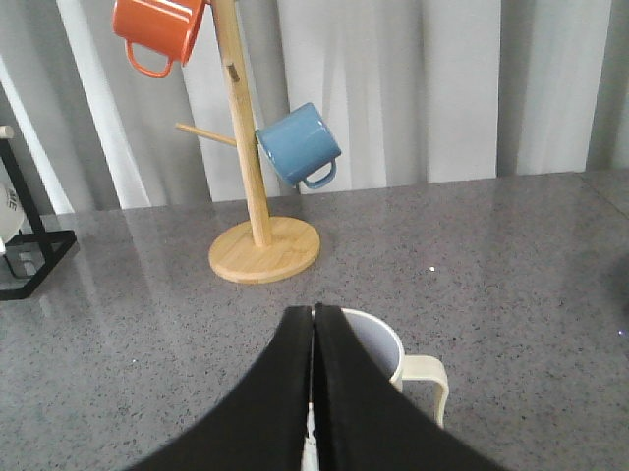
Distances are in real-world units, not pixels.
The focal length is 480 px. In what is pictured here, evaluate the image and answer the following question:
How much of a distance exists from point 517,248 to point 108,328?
0.434 metres

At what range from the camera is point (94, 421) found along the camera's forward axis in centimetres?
38.4

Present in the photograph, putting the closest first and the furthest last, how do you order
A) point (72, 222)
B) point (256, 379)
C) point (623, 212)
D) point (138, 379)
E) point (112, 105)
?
point (256, 379)
point (138, 379)
point (623, 212)
point (112, 105)
point (72, 222)

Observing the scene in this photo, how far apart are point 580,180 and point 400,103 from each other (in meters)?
0.261

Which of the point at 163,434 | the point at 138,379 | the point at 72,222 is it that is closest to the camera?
the point at 163,434

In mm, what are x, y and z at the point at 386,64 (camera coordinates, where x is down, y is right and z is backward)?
(-204, 96, -620)

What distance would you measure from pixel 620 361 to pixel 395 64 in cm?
41.9

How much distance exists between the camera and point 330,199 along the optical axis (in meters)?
0.679

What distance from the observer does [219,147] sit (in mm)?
681

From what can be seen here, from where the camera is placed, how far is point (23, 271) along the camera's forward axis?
1.863ft

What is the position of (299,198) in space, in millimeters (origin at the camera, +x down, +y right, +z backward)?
(-37, -17, -693)

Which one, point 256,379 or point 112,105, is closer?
point 256,379

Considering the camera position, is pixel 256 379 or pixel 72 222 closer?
pixel 256 379

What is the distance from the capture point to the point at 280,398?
0.074 m

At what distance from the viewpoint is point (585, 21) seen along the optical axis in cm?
57.1

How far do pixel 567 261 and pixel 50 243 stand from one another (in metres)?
0.587

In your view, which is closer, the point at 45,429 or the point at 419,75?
the point at 45,429

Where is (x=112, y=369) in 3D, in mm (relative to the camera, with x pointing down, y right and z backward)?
(129, -176, -433)

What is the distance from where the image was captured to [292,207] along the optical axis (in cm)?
67.0

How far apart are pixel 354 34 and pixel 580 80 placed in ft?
0.951

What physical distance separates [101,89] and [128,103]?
0.035 meters

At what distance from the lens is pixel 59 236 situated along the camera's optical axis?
2.089ft

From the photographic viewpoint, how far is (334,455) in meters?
0.061
